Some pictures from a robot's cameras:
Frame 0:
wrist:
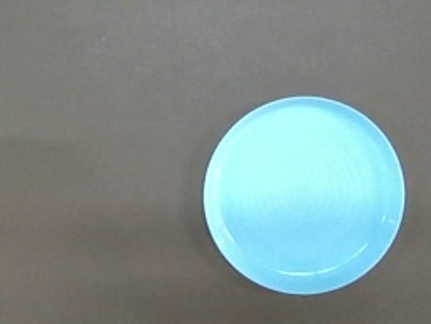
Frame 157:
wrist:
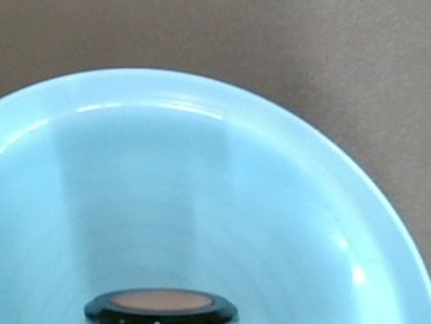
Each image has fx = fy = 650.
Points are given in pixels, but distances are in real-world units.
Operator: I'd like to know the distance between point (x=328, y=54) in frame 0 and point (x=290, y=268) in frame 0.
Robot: They're about 20.4 cm apart.
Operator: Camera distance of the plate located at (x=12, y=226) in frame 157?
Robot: Looks like 21.0 cm.
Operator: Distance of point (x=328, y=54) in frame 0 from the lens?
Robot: 59.7 cm, roughly.
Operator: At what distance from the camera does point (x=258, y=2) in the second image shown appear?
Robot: Maybe 20.3 cm.
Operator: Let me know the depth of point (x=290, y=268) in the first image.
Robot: Somewhere near 61.5 cm.
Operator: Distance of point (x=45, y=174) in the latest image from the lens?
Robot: I'd estimate 20.8 cm.
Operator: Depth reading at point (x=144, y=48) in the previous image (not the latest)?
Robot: Point (x=144, y=48) in the previous image (not the latest) sits about 59.9 cm away.
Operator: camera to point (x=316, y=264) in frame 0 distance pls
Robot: Roughly 61.5 cm.
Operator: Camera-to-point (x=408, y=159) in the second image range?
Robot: Estimated at 20.1 cm.
